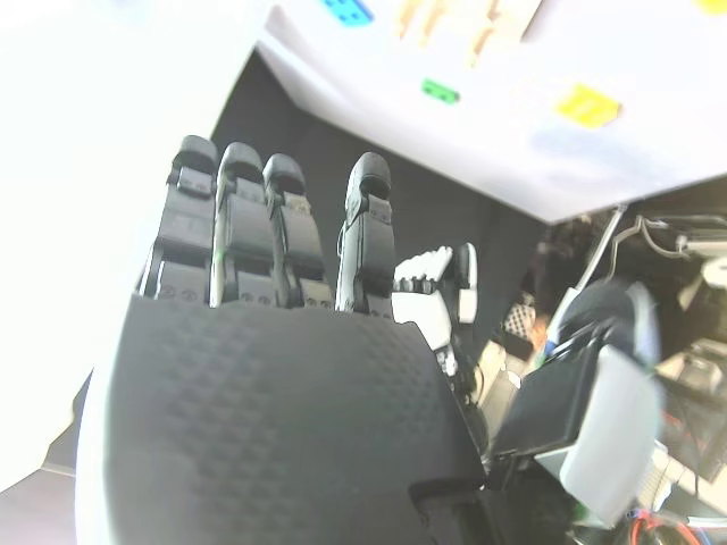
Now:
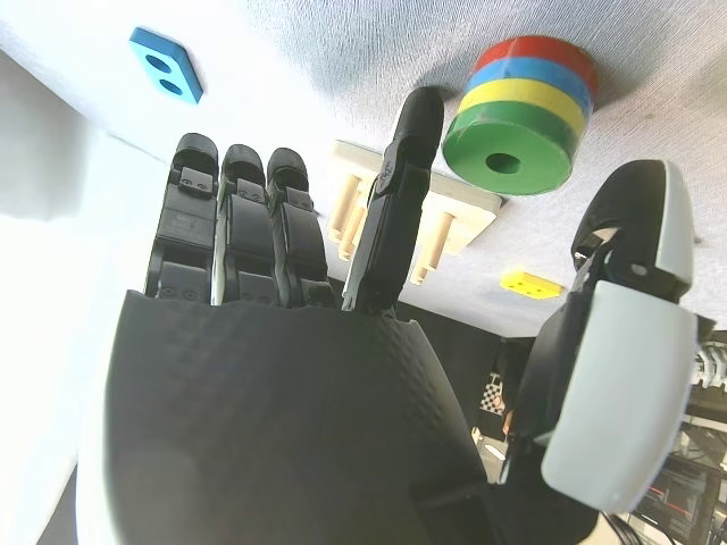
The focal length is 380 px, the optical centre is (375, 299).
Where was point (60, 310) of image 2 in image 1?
[123, 119]
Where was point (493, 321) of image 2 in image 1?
[537, 194]
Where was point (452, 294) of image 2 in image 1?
[500, 148]
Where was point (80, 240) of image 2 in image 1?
[140, 44]
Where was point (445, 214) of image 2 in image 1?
out of view
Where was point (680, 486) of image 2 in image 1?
[698, 417]
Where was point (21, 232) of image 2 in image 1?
[87, 24]
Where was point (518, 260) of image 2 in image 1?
[576, 61]
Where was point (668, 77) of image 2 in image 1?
out of view
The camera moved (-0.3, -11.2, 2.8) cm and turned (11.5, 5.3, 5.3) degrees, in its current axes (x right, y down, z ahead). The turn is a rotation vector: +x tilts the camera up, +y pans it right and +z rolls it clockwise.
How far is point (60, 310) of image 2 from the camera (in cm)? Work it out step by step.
Match in image 1: (123, 119)
Lens distortion: too large to triangulate
Depth by eye ~ 43.3 cm
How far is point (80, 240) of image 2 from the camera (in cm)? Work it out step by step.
Match in image 1: (140, 44)
Lens distortion: too large to triangulate
Depth by eye ~ 41.3 cm
